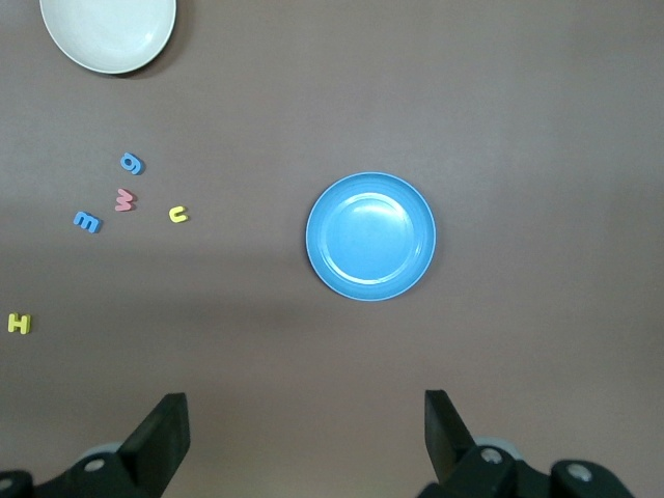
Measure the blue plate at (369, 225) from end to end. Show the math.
True size ≈ 19.6 cm
Edge pixels: (306, 236), (435, 236)
Size in pixels = 435 - 306 = 129 px
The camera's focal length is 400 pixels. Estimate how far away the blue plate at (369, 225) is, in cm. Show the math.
Distance from the camera = focal length · true size / size in pixels = 400 · 19.6 / 129 = 60.8 cm
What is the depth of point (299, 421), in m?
0.672
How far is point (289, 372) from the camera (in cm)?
66.3
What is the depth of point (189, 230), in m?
0.638
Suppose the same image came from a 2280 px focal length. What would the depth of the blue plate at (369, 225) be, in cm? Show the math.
Distance from the camera = focal length · true size / size in pixels = 2280 · 19.6 / 129 = 346.4 cm
